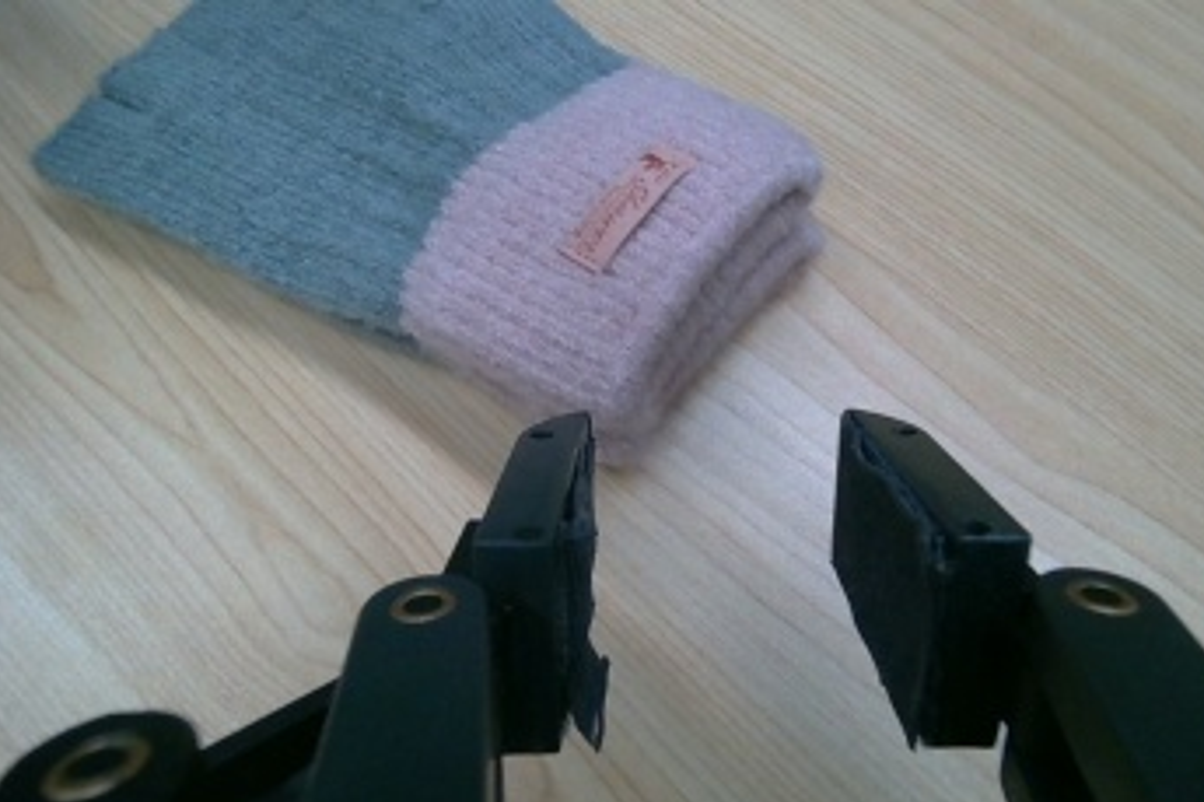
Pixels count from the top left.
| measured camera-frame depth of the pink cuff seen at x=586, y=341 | 0.135 m |
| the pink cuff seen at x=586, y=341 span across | 0.077 m |
